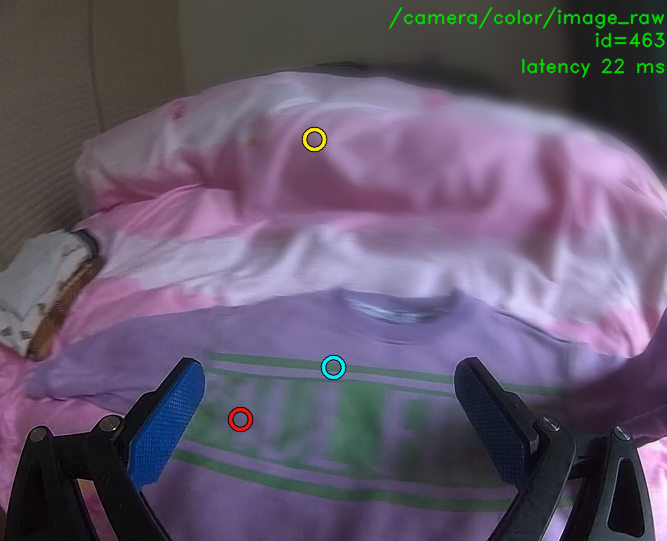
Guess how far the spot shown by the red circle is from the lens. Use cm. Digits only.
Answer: 21.7
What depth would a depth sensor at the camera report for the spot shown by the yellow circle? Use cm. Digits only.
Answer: 44.5
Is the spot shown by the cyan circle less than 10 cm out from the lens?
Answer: Nope
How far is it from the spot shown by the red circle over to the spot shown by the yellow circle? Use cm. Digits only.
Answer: 40.4
